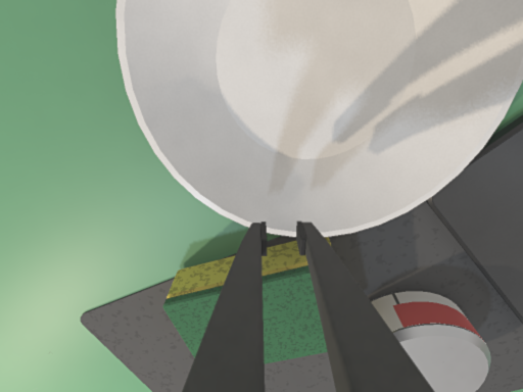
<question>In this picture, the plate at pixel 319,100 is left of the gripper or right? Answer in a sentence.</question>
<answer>The answer is right.</answer>
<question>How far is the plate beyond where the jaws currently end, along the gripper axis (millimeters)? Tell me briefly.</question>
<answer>30 mm.</answer>
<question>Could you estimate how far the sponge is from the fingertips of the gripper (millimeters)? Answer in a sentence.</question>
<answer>It's 49 mm.</answer>
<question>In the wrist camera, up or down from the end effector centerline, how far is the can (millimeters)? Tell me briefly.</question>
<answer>71 mm down in the wrist view.</answer>
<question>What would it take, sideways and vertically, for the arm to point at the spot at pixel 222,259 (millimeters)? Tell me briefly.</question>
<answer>Approximately 33 mm left and 42 mm down.</answer>
